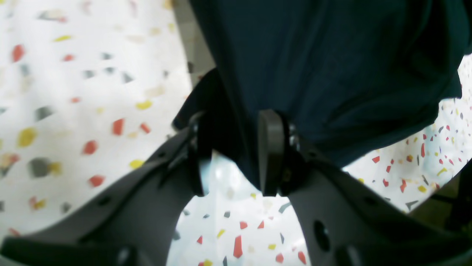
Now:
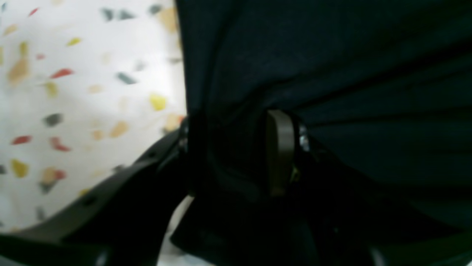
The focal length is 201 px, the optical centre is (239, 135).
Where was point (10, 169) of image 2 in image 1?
out of view
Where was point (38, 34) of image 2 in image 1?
out of view
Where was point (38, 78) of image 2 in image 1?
out of view
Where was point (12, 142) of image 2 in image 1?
out of view
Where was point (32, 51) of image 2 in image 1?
out of view
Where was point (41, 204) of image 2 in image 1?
out of view
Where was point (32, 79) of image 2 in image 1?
out of view
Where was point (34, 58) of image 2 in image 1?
out of view
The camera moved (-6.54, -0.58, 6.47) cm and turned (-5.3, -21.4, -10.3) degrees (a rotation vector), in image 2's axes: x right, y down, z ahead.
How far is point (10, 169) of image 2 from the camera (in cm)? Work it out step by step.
Match in image 1: out of view, so can't triangulate
Depth ≈ 12.8 cm
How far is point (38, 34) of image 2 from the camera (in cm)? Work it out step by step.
Match in image 1: out of view, so can't triangulate
Depth ≈ 12.2 cm
